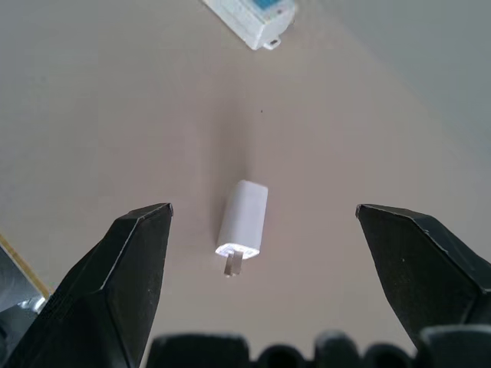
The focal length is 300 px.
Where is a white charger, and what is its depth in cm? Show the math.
Position in the image: (245, 218)
Edge pixels: (233, 275), (250, 182)
Apparent size = √((250 − 233)² + (275 − 182)²) = 95 px
True size ≈ 6.6 cm
Depth = focal length × true size / apparent size = 300 × 6.6 / 95 = 20.8 cm
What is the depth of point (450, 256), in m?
0.064
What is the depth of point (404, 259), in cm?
7.7
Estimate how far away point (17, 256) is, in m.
0.188
